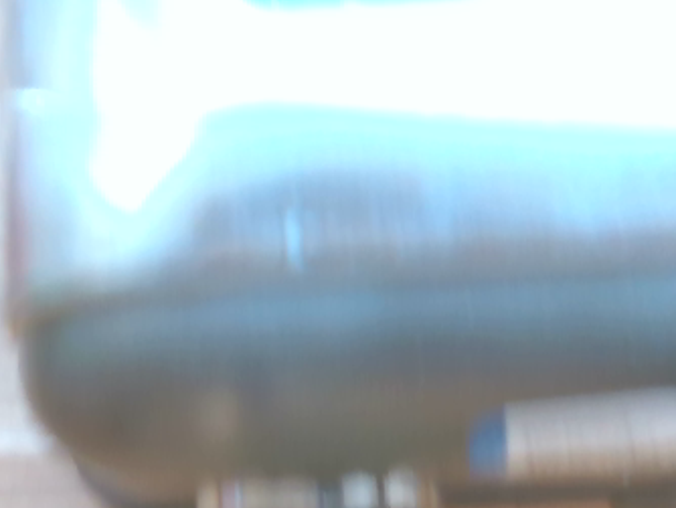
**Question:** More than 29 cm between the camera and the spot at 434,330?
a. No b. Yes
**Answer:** a

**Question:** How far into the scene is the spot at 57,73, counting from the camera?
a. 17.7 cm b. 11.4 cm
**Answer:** a

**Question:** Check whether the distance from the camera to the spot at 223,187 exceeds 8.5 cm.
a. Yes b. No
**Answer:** a

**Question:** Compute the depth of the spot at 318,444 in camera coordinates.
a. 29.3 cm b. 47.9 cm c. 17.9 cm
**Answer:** c

